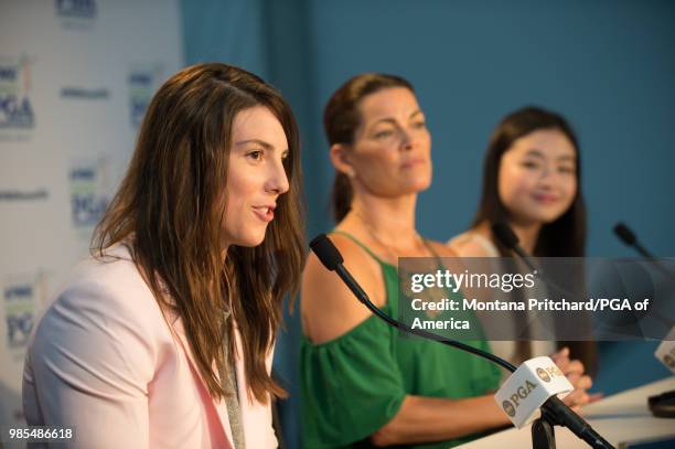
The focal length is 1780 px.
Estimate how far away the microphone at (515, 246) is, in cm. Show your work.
Edge pixels: (496, 221), (536, 274)
Physical span parallel to the image plane ≈ 17.9 cm
Apparent span = √((536 − 496)² + (274 − 221)²) = 66 px
Depth = focal length × physical span ÷ apparent span = 1780 × 17.9 ÷ 66 = 482.8 cm
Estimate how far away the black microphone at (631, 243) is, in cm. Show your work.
Edge pixels: (615, 224), (651, 260)
Physical span parallel to the image plane ≈ 16.2 cm
Apparent span = √((651 − 615)² + (260 − 224)²) = 51 px
Depth = focal length × physical span ÷ apparent span = 1780 × 16.2 ÷ 51 = 565.4 cm
